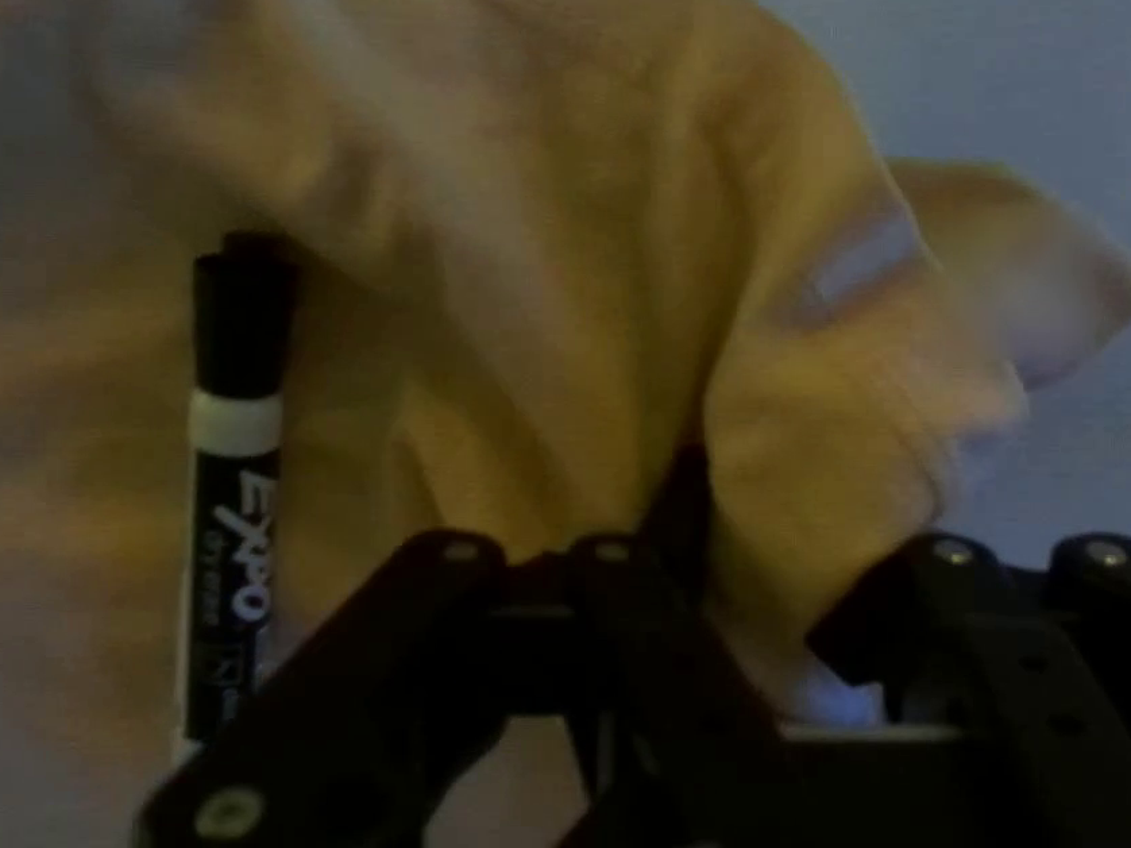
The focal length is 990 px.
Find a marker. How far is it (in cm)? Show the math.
Pixel: (246, 278)
Edges: (190, 497), (273, 500)
Apparent size = √((273 − 190)² + (500 − 497)²) = 83 px
Physical size ≈ 1.6 cm
Depth = focal length × physical size ÷ apparent size = 990 × 1.6 ÷ 83 = 19.1 cm
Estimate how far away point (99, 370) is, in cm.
20.4
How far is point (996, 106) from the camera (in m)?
0.178
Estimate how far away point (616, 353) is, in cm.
17.5
